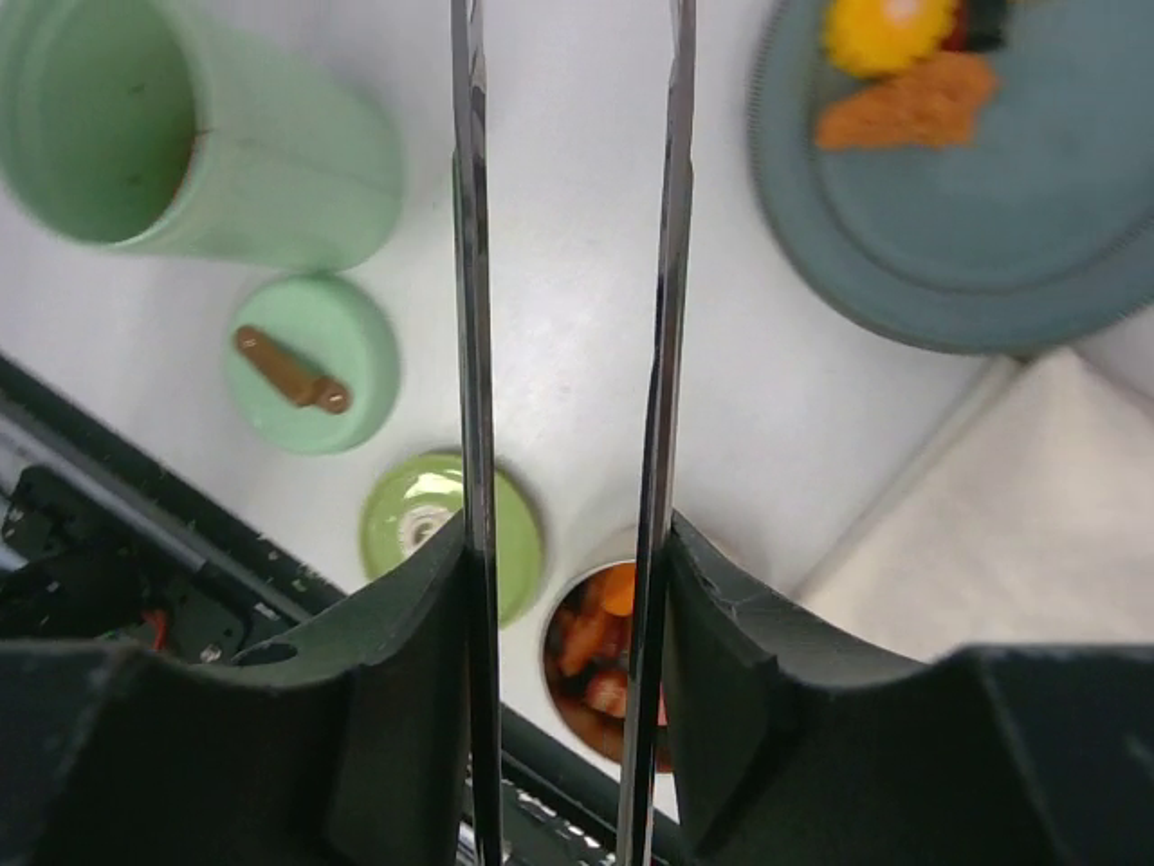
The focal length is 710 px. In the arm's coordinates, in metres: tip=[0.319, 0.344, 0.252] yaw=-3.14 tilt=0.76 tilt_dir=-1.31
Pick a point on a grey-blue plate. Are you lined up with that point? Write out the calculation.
Grey-blue plate: pixel (1012, 242)
Where the gripper would land if lowered straight down: (675, 399)
Gap right in the image ≈ 0.155 m
Gap up in the image ≈ 0.079 m
Image right, in the arm's axes = (cos(yaw), sin(yaw)) = (cos(-3.14), sin(-3.14)) = (-1.000, -0.002)
Image up, in the arm's axes = (-sin(yaw), cos(yaw)) = (0.002, -1.000)
Move = gap right × image right + gap up × image up = 0.155 × (-1.000, -0.002) + 0.079 × (0.002, -1.000) = (-0.155, -0.079) m
Goal = tip + move = (0.319, 0.344) + (-0.155, -0.079) = (0.164, 0.265) m
Distance to move = √((-0.155)² + (-0.079)²) = 0.174 m
Lined up (within 0.02 m)? 0.174 ≥ 0.02, so no
